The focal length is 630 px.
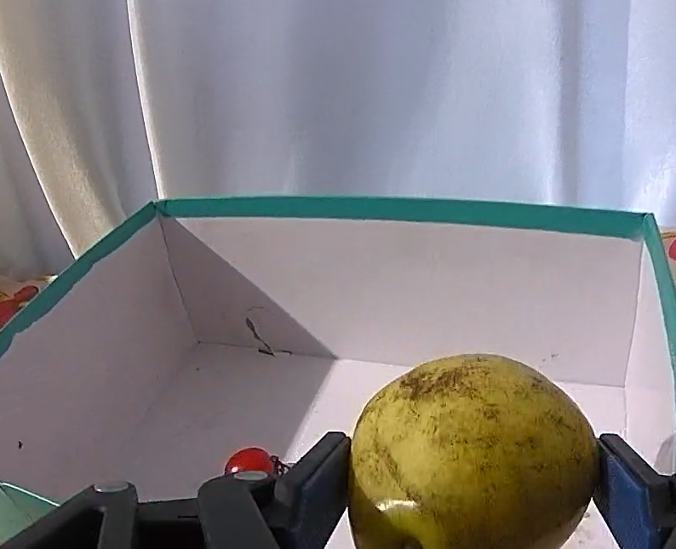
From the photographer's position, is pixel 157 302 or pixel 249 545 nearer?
pixel 249 545

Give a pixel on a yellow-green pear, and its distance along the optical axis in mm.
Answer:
(472, 471), 104 mm

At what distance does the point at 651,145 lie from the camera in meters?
0.415

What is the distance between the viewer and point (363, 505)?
11.3 centimetres

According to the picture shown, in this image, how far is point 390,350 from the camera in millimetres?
371

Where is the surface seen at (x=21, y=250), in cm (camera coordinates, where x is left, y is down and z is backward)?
(32.5, -2.6, -59.1)

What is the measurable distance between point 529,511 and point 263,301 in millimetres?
298

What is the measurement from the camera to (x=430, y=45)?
41.4cm

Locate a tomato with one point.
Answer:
(246, 458)

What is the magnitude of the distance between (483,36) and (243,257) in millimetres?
215

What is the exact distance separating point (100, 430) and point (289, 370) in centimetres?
12.3

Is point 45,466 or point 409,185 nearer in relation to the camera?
point 45,466

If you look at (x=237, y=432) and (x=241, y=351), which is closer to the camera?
(x=237, y=432)

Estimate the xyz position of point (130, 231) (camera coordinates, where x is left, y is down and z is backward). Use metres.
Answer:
(0.124, -0.026, -0.363)

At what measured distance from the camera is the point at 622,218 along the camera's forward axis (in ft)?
0.899

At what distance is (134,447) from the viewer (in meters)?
0.355

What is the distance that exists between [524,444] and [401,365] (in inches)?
10.61

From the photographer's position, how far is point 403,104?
44.3 centimetres

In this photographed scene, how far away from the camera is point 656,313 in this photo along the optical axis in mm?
237
